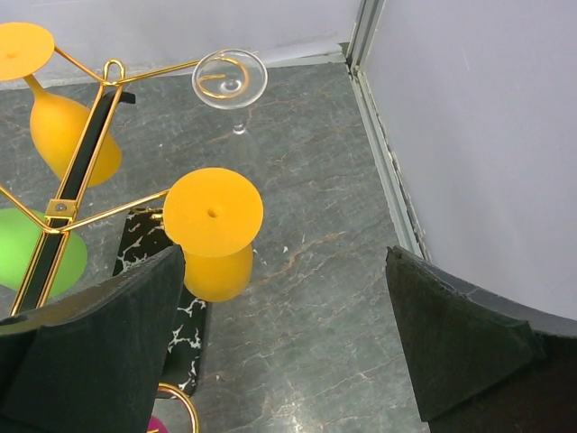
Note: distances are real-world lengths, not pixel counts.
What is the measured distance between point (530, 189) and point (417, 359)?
1.092 ft

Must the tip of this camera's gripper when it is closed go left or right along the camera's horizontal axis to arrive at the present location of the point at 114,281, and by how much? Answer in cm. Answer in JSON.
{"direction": "left", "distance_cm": 4.9}

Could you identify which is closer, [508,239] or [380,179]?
[508,239]

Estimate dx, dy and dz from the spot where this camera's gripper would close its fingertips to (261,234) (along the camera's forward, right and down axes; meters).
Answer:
(0.413, -0.040, 0.009)

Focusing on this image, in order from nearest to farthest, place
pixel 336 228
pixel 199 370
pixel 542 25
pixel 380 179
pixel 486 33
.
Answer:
pixel 542 25, pixel 486 33, pixel 199 370, pixel 336 228, pixel 380 179

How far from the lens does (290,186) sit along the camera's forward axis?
1.965 feet

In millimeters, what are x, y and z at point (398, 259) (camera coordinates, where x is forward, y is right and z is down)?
(134, 42, 16)

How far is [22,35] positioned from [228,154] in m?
0.33

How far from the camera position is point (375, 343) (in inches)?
19.88

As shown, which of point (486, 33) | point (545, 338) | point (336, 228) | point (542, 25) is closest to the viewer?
point (545, 338)

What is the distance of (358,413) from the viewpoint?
46.8 cm

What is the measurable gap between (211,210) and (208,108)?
439 mm

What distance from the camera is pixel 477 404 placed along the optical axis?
0.08 m

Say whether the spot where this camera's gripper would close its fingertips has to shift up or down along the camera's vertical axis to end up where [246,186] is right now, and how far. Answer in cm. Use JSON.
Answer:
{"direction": "up", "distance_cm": 4.2}

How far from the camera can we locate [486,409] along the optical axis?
0.08 metres

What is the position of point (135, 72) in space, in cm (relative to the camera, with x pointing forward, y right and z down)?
(67.1, -29.3, -27.9)

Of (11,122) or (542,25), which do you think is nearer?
(542,25)

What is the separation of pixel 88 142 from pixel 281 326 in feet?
1.13

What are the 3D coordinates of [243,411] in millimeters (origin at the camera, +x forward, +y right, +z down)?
(463, -59, 257)

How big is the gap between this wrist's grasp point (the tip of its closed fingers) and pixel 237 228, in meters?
0.12

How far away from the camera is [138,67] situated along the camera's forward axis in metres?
0.66

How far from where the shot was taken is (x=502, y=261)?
42.0 cm

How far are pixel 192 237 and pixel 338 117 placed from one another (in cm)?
48.0

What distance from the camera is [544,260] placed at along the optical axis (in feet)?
1.18

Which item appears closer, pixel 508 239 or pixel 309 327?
pixel 508 239

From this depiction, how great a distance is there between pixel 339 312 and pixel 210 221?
31.7 cm

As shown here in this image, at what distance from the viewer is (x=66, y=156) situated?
39.1 cm
